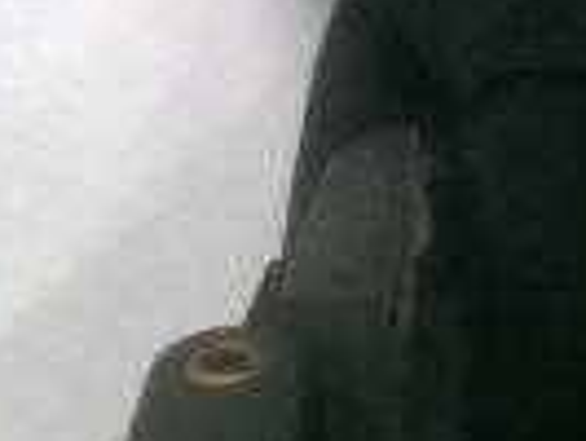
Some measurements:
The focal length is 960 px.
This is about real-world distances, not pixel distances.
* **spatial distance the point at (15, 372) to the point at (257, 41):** 2.3 inches
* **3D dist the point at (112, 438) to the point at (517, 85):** 2.7 inches
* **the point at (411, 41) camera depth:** 4.9 inches
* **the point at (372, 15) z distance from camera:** 5.1 inches
